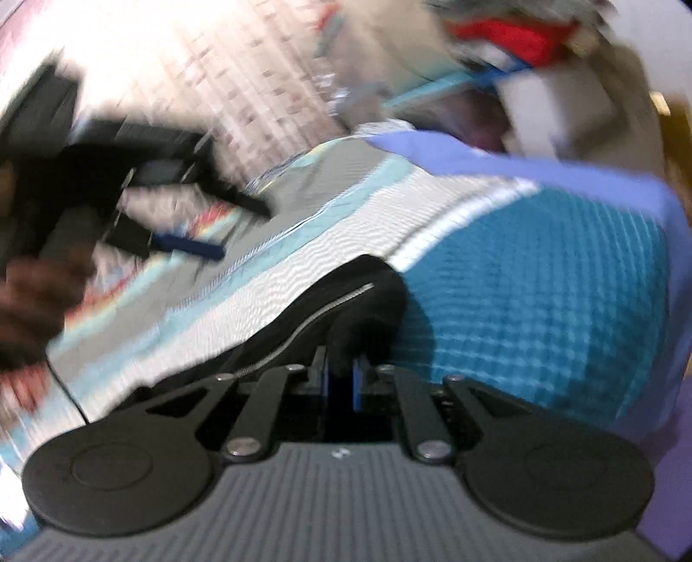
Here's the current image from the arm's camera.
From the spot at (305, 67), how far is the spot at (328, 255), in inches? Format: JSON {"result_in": 40.4}
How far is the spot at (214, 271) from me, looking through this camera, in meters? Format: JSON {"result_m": 0.664}
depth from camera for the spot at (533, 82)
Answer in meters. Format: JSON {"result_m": 0.342}
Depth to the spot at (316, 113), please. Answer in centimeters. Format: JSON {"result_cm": 119.7}
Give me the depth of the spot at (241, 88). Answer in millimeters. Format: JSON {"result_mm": 1098}
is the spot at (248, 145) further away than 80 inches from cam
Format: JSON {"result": false}
